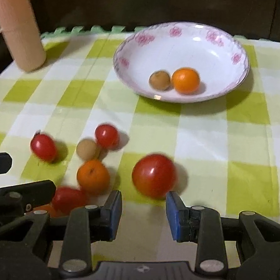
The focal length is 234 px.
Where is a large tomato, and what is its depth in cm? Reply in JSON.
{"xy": [154, 175], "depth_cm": 19.4}
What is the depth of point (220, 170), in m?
0.228
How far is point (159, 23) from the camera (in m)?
0.392
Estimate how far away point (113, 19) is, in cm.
40.9
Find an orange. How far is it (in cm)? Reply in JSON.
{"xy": [185, 80], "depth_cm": 26.4}
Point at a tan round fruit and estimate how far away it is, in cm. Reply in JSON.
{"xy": [87, 148], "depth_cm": 23.7}
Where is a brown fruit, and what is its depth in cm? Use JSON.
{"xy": [159, 80], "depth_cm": 27.7}
